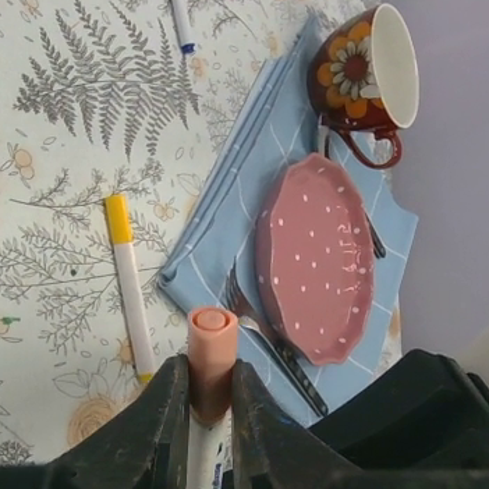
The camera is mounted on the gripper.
Operator: Does the blue-tipped pen near (180, 10) lie on the left-hand or right-hand side of the gripper?
Robot: Left.
Operator: For the next grasp on the yellow-ended pen near (126, 282), shift left or shift right?
Robot: Left.
Operator: What's the distance from the claw tips to the orange-pink pen cap near (212, 342)?
Robot: Around 2.0 centimetres.
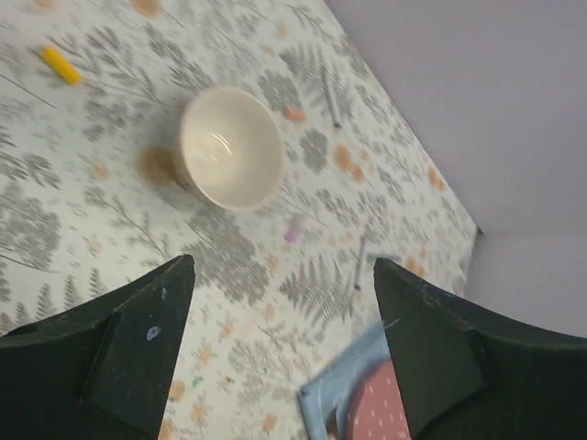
Operator: Does the orange-pink cap near (294, 114) lie on the left-hand or right-hand side of the gripper?
Robot: Right.
Operator: For the next grasp on the purple cap near (294, 228), shift left or shift right?
Robot: Right.
Operator: What's the distance from the claw tips to the yellow cap near (60, 64)?
Robot: Around 27.3 centimetres.
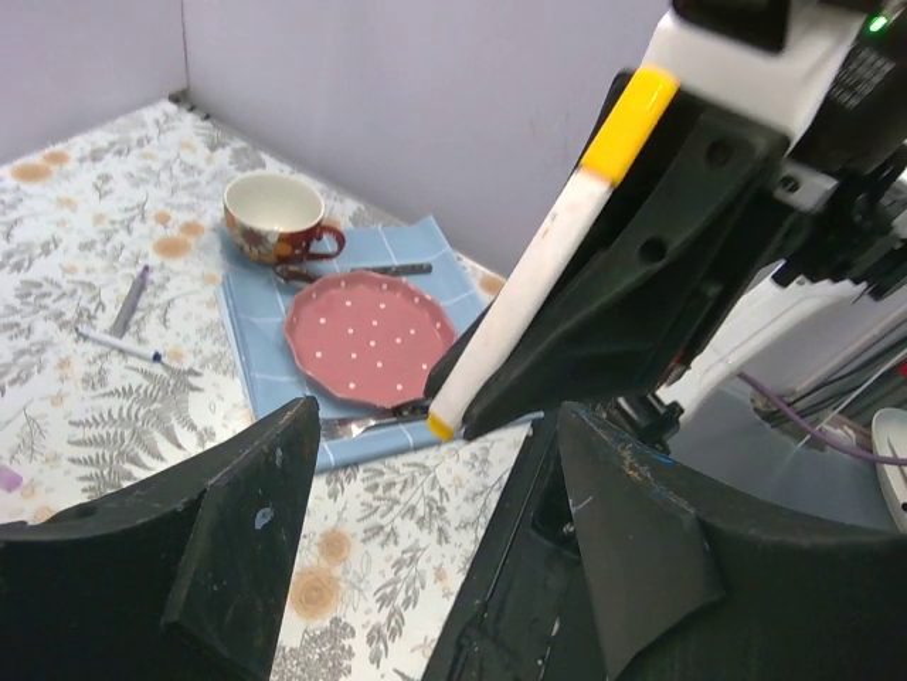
Operator: Does the slim white-barrelled marker pen near (527, 284) lie on the left-hand or right-hand side of the gripper?
Robot: Right.
